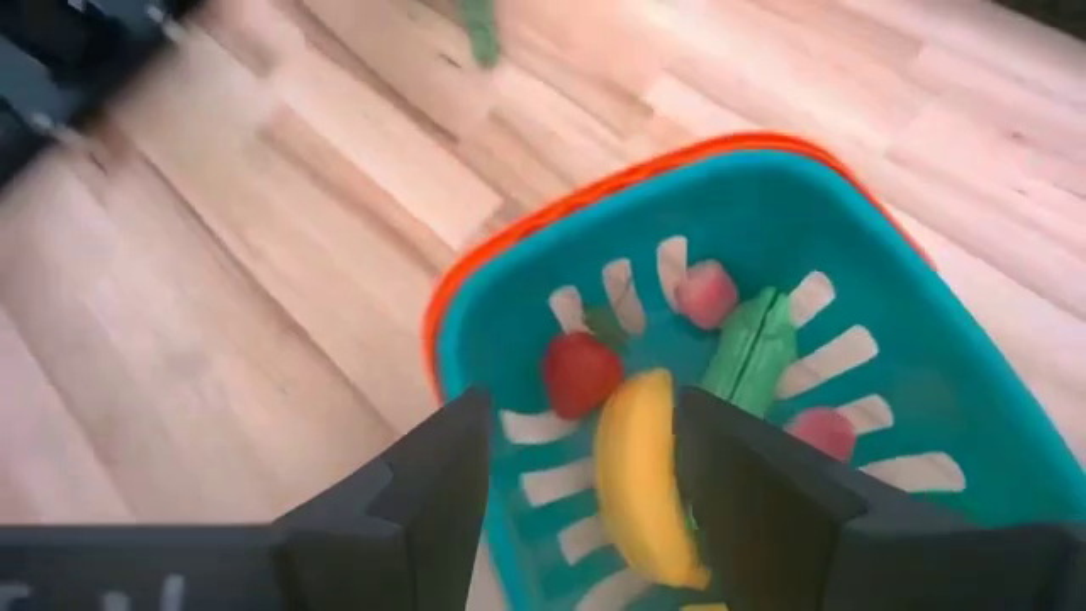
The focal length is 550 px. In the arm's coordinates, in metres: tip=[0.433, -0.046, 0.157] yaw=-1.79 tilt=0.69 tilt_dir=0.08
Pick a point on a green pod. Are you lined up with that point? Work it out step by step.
Green pod: pixel (755, 348)
Where the gripper would land if lowered vertically: (637, 442)
Offset right in the picture ≈ 0.052 m
Offset up in the picture ≈ 0.040 m
Picture right, in the arm's axes = (cos(yaw), sin(yaw)) = (cos(-1.79), sin(-1.79)) = (-0.217, -0.976)
Picture up, in the arm's axes = (-sin(yaw), cos(yaw)) = (0.976, -0.217)
Move = offset right * picture right + offset up * picture up = 0.052 * (-0.217, -0.976) + 0.040 * (0.976, -0.217) = (0.028, -0.059) m
Target = tip + move = (0.433, -0.046) + (0.028, -0.059) = (0.461, -0.105) m
Length of the move = sqrt(0.028^2 + (-0.059)^2) = 0.065 m
Lined up (within 0.02 m)? 0.065 >= 0.02, so no
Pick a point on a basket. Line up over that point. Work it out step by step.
Basket: pixel (749, 201)
Where the gripper would land if lowered vertically: (637, 442)
Offset right in the picture ≈ 0.050 m
Offset up in the picture ≈ 0.089 m
Picture right, in the arm's axes = (cos(yaw), sin(yaw)) = (cos(-1.79), sin(-1.79)) = (-0.217, -0.976)
Picture up, in the arm's axes = (-sin(yaw), cos(yaw)) = (0.976, -0.217)
Move = offset right * picture right + offset up * picture up = 0.050 * (-0.217, -0.976) + 0.089 * (0.976, -0.217) = (0.076, -0.068) m
Target = tip + move = (0.433, -0.046) + (0.076, -0.068) = (0.509, -0.114) m
Length of the move = sqrt(0.076^2 + (-0.068)^2) = 0.102 m
Lined up to begin with (within 0.02 m)? 0.102 >= 0.02, so no
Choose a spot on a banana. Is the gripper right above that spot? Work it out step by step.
Banana: pixel (642, 511)
Where the gripper would land if lowered vertically: (637, 442)
Offset right in the picture ≈ 0.001 m
Offset up in the picture ≈ -0.027 m
Picture right, in the arm's axes = (cos(yaw), sin(yaw)) = (cos(-1.79), sin(-1.79)) = (-0.217, -0.976)
Picture up, in the arm's axes = (-sin(yaw), cos(yaw)) = (0.976, -0.217)
Move = offset right * picture right + offset up * picture up = 0.001 * (-0.217, -0.976) + (-0.027) * (0.976, -0.217) = (-0.027, 0.005) m
Target = tip + move = (0.433, -0.046) + (-0.027, 0.005) = (0.406, -0.041) m
Length of the move = sqrt((-0.027)^2 + 0.005^2) = 0.027 m
Lined up (within 0.02 m)? 0.027 >= 0.02, so no
